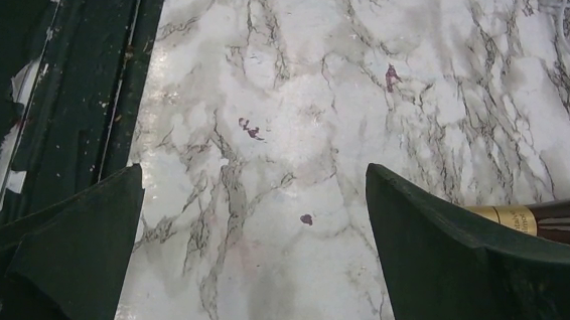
- Is the bottle at <559, 221> placed to the left of the hand?
a) Yes
b) No
- b
- Choose left or right: where is the gripper relative to the gold foil at <517, 217> in the picture?
a) right
b) left
- b
- In the direction the gripper is pointing, would moving 6 cm take the fingertips beyond the bottle at <559, 221>?
a) Yes
b) No
- a
